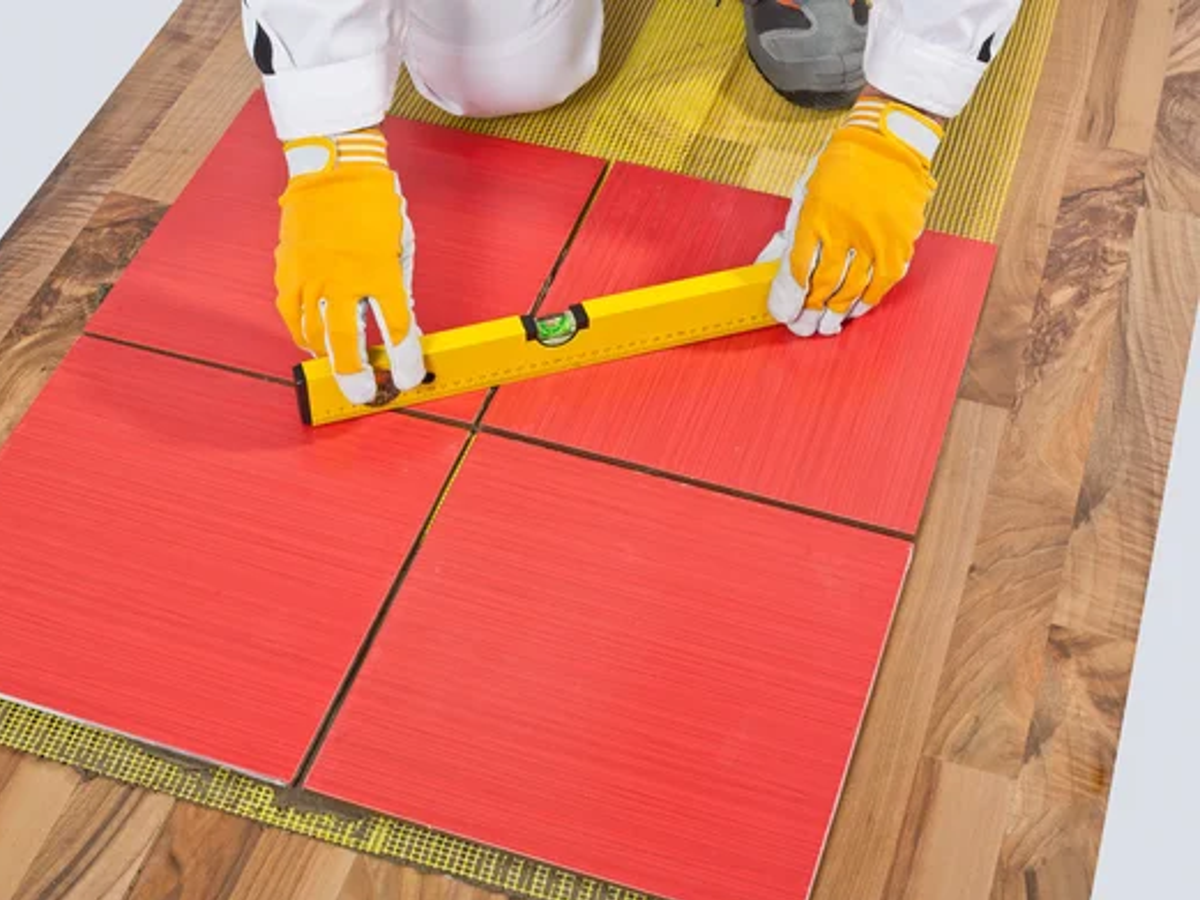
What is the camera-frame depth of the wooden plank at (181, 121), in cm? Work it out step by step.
Edge pixels: (237, 30), (118, 193)
True size parallel to the image plane: about 40.5 cm
Size in pixels = sqrt((237 - 118)^2 + (193 - 30)^2) = 202 px
Focal length: about 1470 px
Depth = focal length * true size / size in pixels = 1470 * 40.5 / 202 = 294.7 cm
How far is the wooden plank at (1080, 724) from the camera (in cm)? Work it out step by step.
Edge pixels: (1094, 633), (1066, 793)
True size parallel to the image plane: about 23.6 cm
Size in pixels = sqrt((1094 - 1066)^2 + (793 - 633)^2) = 162 px
Depth = focal length * true size / size in pixels = 1470 * 23.6 / 162 = 214.1 cm
